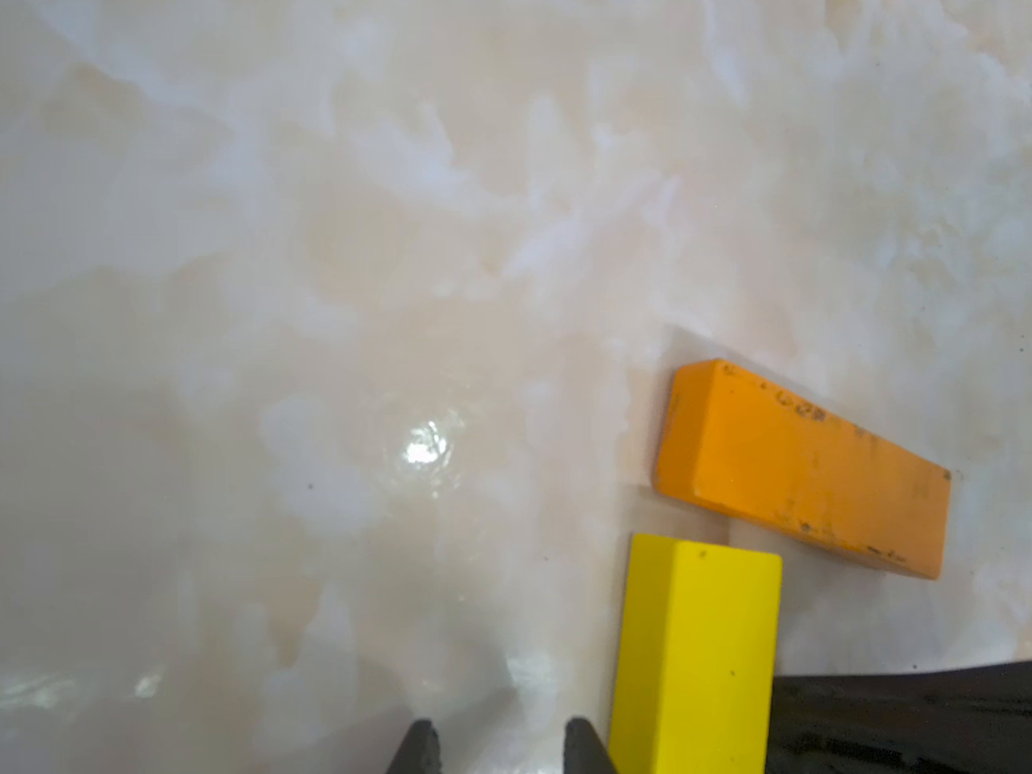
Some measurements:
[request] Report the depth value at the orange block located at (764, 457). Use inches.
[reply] The orange block located at (764, 457) has a depth from the camera of 4.6in.
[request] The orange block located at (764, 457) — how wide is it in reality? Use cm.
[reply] The physical width of the orange block located at (764, 457) comes out to 2.9cm.
